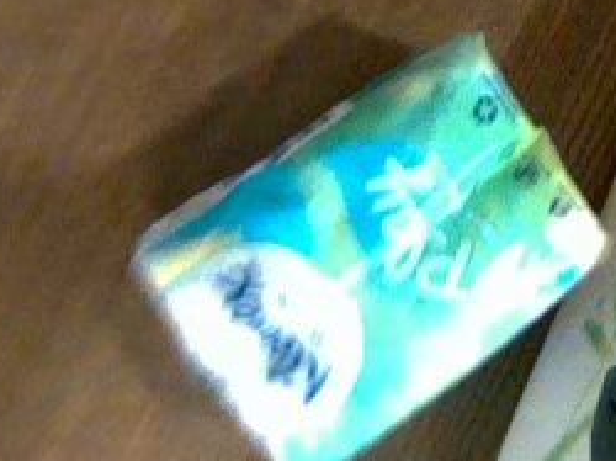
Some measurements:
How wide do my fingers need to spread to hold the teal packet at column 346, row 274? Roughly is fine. Approx. 5cm
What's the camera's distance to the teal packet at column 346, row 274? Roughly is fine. Approx. 14cm
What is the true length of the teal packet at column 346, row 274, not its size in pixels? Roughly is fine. Approx. 8cm
